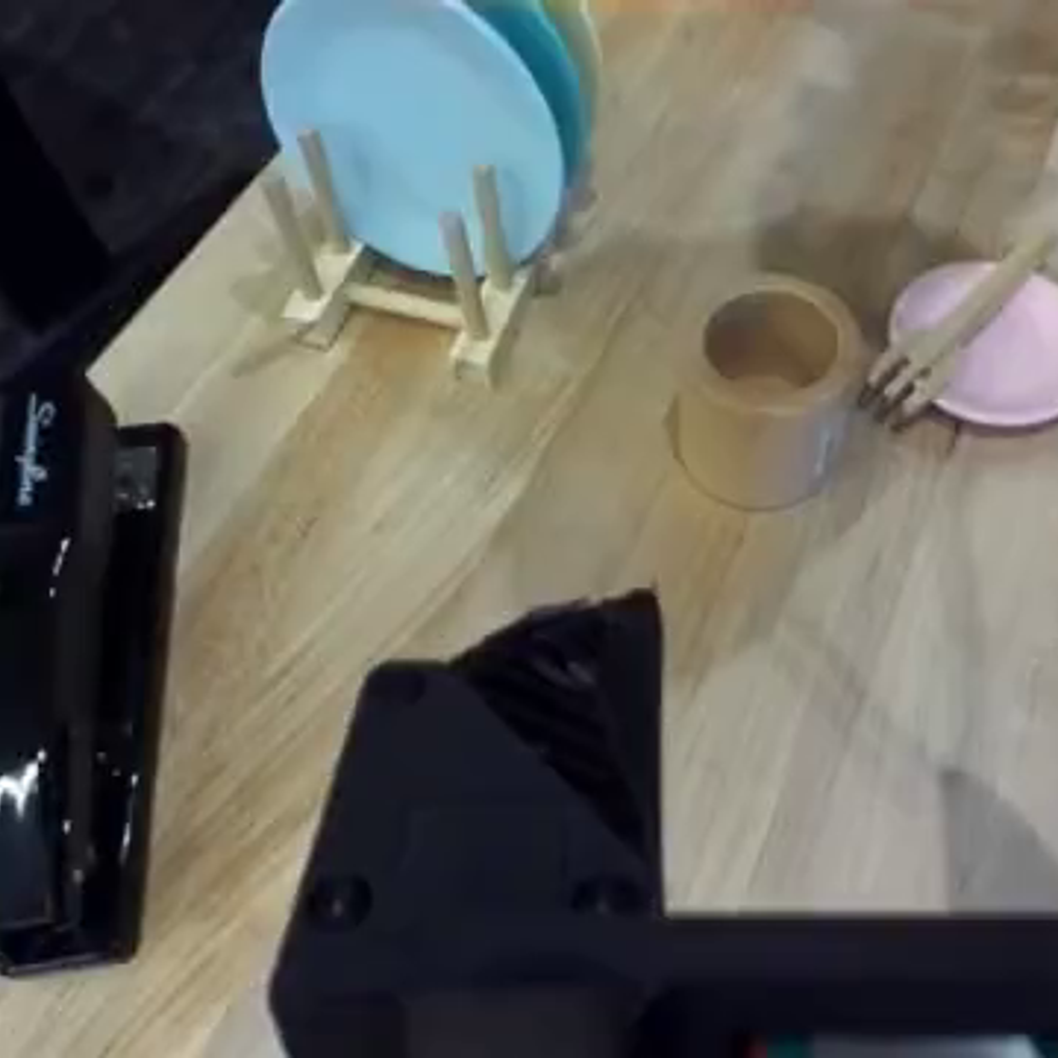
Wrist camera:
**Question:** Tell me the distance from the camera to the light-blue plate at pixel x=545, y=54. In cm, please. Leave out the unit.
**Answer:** 35.8

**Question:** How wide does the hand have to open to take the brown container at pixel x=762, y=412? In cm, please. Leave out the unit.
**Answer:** 5.5

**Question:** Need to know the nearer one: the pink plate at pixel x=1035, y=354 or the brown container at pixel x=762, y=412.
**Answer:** brown container

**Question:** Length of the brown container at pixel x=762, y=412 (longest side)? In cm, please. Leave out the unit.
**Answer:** 7.9

